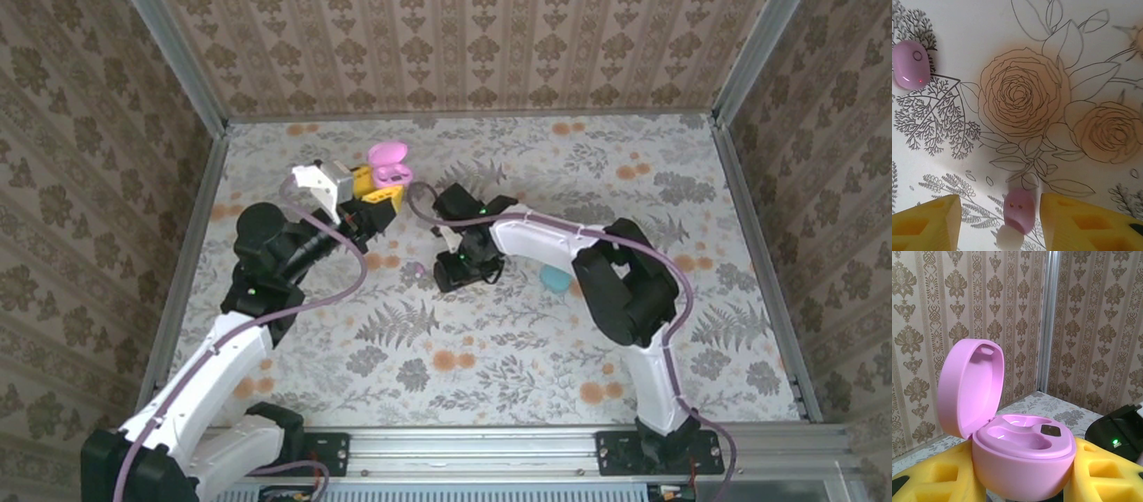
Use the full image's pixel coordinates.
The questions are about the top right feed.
For the gripper to line up with the pinkish-purple earbud at (1018,215), what vertical move in the gripper's own frame is needed? Down: 5mm.
Tell me the distance from the viewpoint to the pinkish-purple earbud at (1018,215). About 93mm.
Looking at the image, how far left or right of the fingertips is the pinkish-purple earbud at (1018,215)? Right: 8mm.
